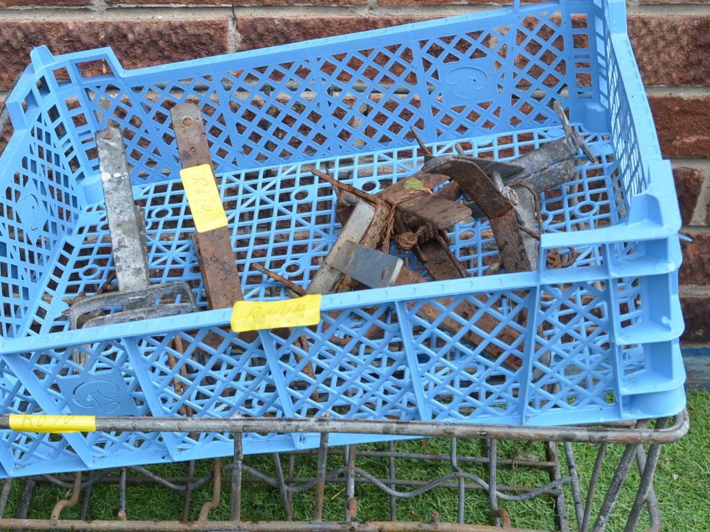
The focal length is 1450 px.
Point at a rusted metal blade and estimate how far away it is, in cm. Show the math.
Pixel: (206, 240)
Edge pixels: (182, 103), (225, 308)
Size in pixels = √((225 − 182)² + (308 − 103)²) = 209 px
Real size ≈ 13.1 cm
Distance from the camera = focal length × real size / size in pixels = 1450 × 13.1 / 209 = 90.9 cm
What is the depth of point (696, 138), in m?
1.12
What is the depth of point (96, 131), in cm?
101.6
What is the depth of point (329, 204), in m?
1.00
